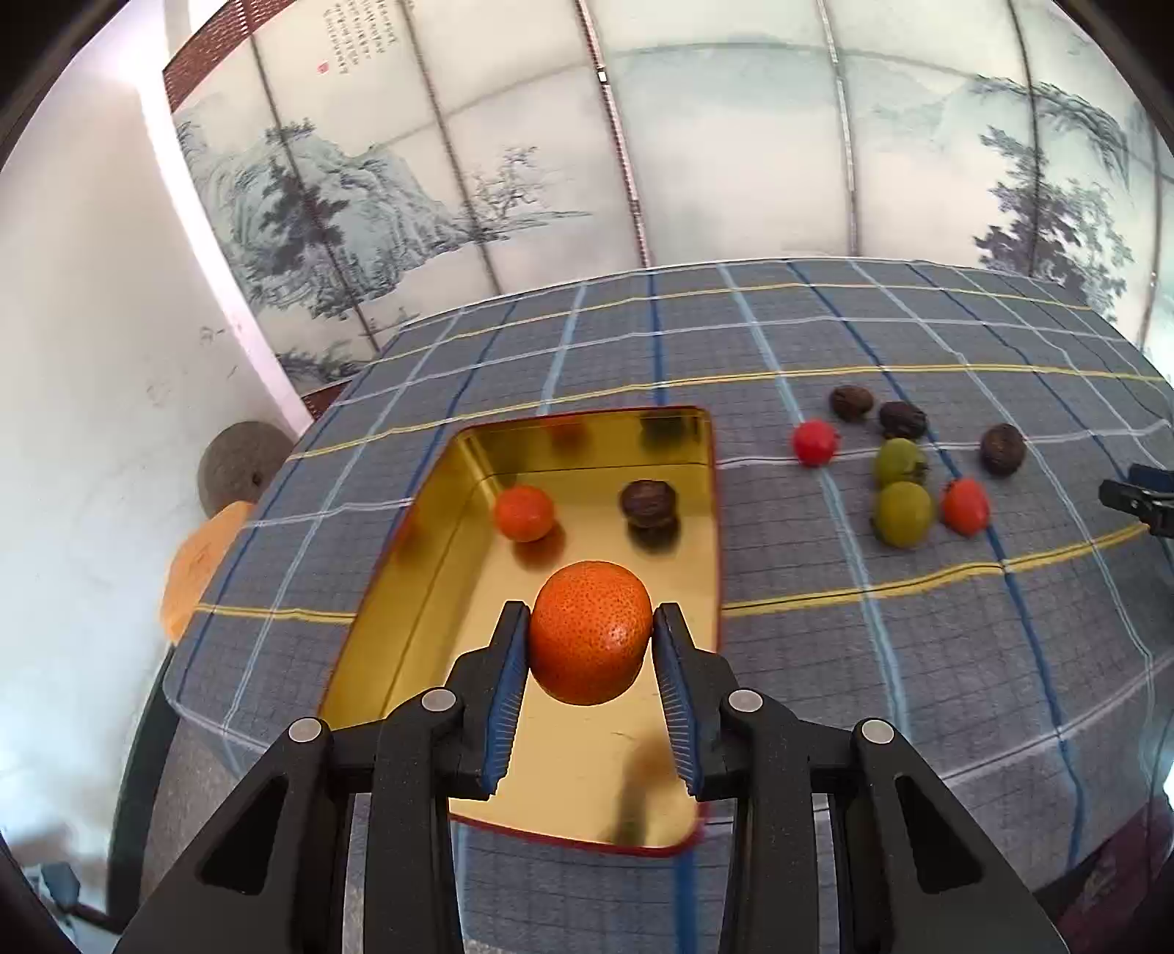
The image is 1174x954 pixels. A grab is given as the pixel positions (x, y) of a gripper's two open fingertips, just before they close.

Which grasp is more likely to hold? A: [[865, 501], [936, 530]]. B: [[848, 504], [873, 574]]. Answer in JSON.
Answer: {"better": "A", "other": "slips"}

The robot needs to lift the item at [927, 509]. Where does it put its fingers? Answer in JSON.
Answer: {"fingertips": [[856, 507], [938, 547]]}

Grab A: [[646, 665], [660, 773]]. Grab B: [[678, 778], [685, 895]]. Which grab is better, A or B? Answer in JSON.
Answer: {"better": "B", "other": "misses"}

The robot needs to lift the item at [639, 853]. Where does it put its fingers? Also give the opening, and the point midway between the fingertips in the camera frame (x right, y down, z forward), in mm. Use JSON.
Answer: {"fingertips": [[588, 813], [589, 878]], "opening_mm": 29, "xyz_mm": [0, 136, 137]}

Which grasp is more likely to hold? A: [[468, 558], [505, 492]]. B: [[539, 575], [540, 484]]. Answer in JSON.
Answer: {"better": "B", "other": "misses"}

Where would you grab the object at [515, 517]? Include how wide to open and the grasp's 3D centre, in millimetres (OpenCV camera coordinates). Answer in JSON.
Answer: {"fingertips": [[522, 570], [550, 489]], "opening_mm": 67, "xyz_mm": [-32, 19, 282]}

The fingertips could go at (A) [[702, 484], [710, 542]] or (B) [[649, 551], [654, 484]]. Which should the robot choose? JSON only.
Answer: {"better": "B", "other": "misses"}

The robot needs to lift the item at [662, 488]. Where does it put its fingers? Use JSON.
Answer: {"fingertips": [[610, 523], [691, 518]]}

